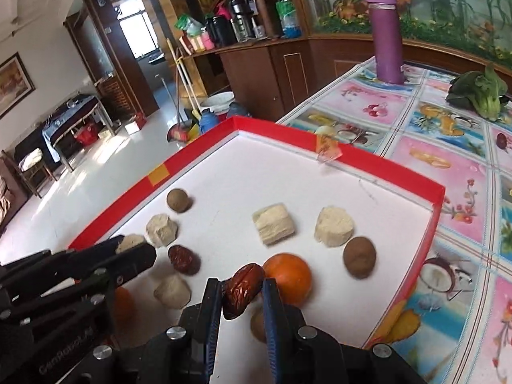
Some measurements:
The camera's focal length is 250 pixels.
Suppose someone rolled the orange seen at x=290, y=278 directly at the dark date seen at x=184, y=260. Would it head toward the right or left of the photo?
left
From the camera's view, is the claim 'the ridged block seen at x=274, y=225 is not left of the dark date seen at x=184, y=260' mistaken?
no
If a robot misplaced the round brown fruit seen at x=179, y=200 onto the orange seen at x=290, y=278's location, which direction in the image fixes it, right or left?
left
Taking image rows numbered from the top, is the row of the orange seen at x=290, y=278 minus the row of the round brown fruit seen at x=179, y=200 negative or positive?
positive
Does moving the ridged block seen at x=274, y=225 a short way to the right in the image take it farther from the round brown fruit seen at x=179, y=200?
yes
